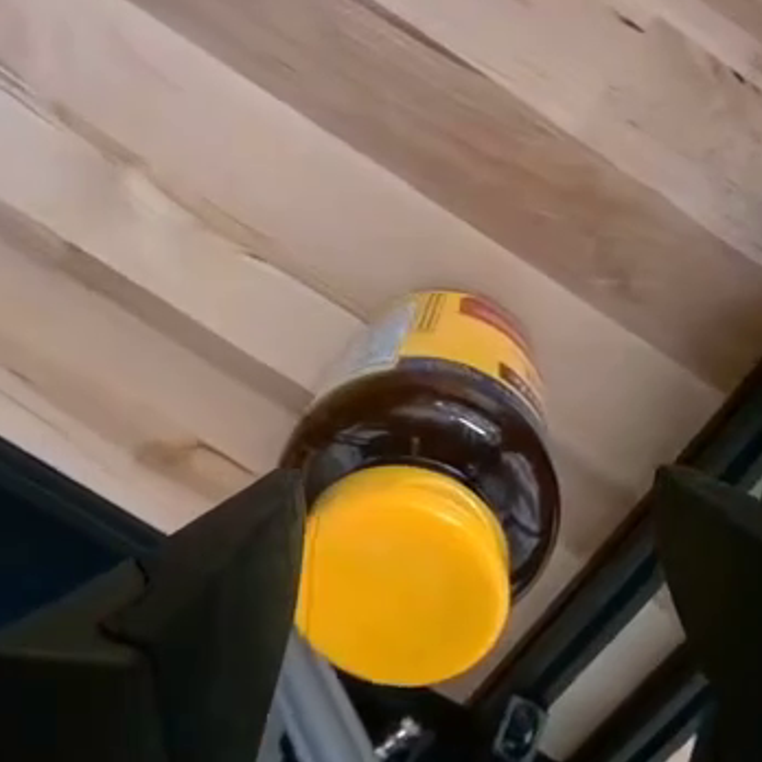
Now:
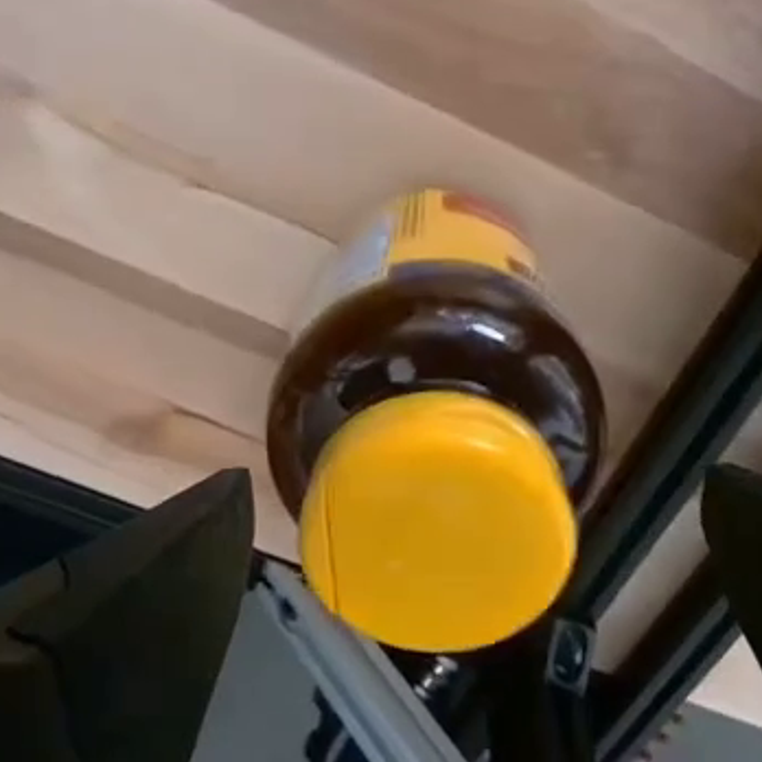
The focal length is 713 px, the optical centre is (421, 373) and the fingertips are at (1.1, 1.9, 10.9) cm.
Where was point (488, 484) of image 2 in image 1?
[447, 551]
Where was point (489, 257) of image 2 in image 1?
[484, 363]
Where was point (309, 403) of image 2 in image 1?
[315, 459]
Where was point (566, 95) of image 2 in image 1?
[578, 227]
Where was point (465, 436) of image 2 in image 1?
[434, 508]
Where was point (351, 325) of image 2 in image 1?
[361, 400]
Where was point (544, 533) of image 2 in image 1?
[487, 597]
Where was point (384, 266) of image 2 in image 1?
[395, 356]
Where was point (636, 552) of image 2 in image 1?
[597, 641]
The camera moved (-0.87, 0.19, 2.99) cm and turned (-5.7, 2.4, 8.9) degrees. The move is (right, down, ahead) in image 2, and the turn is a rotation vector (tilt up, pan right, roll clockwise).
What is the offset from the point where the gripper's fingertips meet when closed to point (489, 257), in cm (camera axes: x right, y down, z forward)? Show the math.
In image 1: (484, 363)
Lens distortion: small
Corrected for the turn = (484, 363) rotated by (5.7, -2.4, -8.9) degrees = (447, 285)
Shift in x = 447 − 489 = -42 px
Pixels from centre = 447 − 421 = 26 px
Depth = (focal length × move right − pixels from centre × move ahead) / shift = (713 × (-0.87) − 26 × 2.99) / (-42) = (-620.31 − 77.74) / (-42) = -698.05 / (-42) = 16.6 cm
Right of the camera = (x − centre x) × depth / focal length = (489 − 421) × 16.6 / 713 = 1.6 cm
Down from the camera = (y − centre y) × depth / focal length = (257 − 373) × 16.6 / 713 = -2.7 cm
Offset = (right, down, depth) − fingertips = (1.6, -2.7, 16.6) − (1.1, 1.9, 10.9) = (0.5, -4.6, 5.7) cm
Between the fingers? no
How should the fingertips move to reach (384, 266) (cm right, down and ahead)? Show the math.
In image 1: (395, 356)
Lens distortion: small
Corrected for the turn = (395, 356) rotated by (5.7, -2.4, -8.9) degrees = (357, 291)
Shift in x = 357 − 384 = -27 px
Pixels from centre = 357 − 421 = -64 px
Depth = (focal length × move right − pixels from centre × move ahead) / shift = (713 × (-0.87) − (-64) × 2.99) / (-27) = (-620.31 − (-191.36)) / (-27) = -428.95 / (-27) = 15.9 cm
Right of the camera = (x − centre x) × depth / focal length = (384 − 421) × 15.9 / 713 = -0.8 cm
Down from the camera = (y − centre y) × depth / focal length = (266 − 373) × 15.9 / 713 = -2.4 cm
Offset = (right, down, depth) − fingertips = (-0.8, -2.4, 15.9) − (1.1, 1.9, 10.9) = (-1.9, -4.3, 5.0) cm
Between the fingers? no
